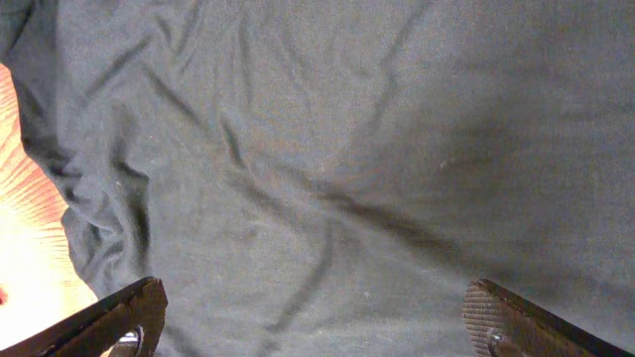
camera depth of the surface at (61, 307) ... 42 cm
the surface at (377, 38) distance from the surface at (504, 204) ... 12 cm
the surface at (546, 123) observed depth ... 16 cm
the surface at (463, 133) distance from viewpoint ... 17 cm
range to the surface at (585, 234) ... 17 cm
the surface at (377, 38) depth (from camera) ... 18 cm
